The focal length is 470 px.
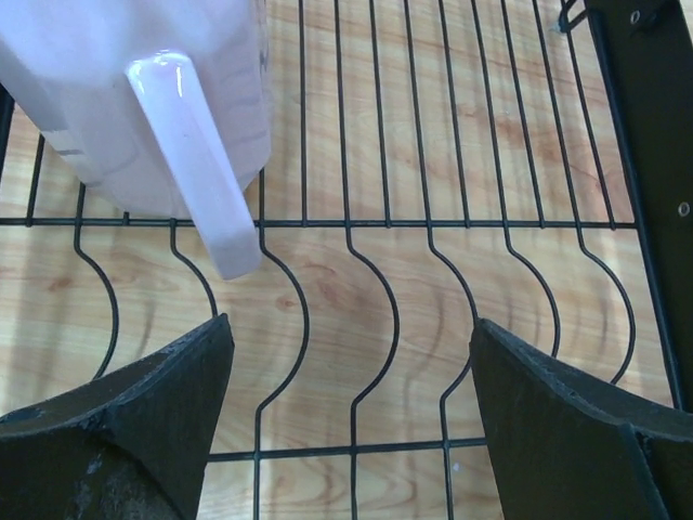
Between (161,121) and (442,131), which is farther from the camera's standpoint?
(442,131)

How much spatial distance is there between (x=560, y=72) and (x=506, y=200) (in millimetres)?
92

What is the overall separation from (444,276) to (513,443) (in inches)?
4.70

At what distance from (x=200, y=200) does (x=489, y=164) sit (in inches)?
6.54

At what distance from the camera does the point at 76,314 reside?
199 mm

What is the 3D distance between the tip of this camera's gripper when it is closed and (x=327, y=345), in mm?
62

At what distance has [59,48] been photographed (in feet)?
0.364

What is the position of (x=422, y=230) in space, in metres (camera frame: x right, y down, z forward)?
(0.037, -0.015, 0.228)

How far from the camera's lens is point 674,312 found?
193 millimetres

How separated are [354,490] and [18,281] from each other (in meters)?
0.167

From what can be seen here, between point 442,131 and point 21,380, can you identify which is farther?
point 442,131

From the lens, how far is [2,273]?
7.86 inches

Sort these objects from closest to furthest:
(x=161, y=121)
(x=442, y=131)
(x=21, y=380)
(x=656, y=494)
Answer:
(x=656, y=494) → (x=161, y=121) → (x=21, y=380) → (x=442, y=131)

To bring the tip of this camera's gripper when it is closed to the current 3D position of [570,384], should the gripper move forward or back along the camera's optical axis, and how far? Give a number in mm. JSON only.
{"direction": "back", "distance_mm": 61}

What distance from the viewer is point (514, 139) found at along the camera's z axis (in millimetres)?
249

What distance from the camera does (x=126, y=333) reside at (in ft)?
0.653

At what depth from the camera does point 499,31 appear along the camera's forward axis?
0.268 metres

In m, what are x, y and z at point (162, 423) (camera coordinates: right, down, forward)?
(-0.037, 0.033, 0.094)

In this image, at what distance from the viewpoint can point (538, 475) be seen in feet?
0.311

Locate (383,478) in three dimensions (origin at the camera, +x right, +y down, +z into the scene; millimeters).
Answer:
(16, 92, 195)

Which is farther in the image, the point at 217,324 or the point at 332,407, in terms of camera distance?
the point at 332,407

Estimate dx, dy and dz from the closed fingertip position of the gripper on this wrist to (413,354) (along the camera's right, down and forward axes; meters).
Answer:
(0.028, 0.024, 0.062)

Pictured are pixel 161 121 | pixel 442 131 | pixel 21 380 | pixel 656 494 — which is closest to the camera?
pixel 656 494

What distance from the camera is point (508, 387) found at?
114 mm

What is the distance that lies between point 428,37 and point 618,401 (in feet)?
0.771

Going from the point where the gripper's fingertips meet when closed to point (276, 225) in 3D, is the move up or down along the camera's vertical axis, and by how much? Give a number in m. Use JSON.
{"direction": "up", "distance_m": 0.034}
